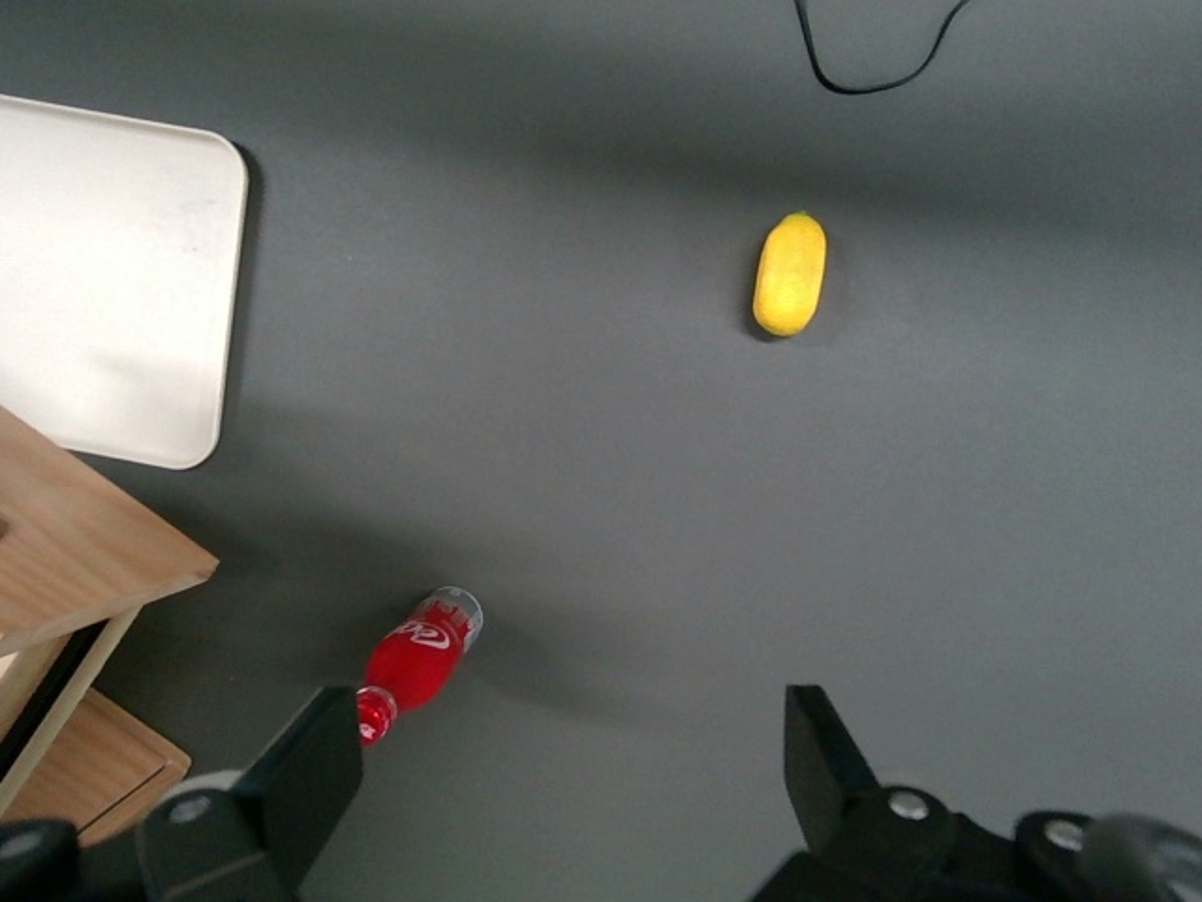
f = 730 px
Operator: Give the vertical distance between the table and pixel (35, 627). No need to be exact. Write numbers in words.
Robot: Thirty centimetres.
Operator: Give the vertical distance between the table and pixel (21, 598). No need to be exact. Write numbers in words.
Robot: Twenty-nine centimetres.
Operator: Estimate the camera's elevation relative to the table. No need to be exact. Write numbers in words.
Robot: Fifty-eight centimetres.
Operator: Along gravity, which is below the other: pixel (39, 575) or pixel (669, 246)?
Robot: Pixel (669, 246).
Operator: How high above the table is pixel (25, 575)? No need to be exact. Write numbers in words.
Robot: Twenty-eight centimetres.
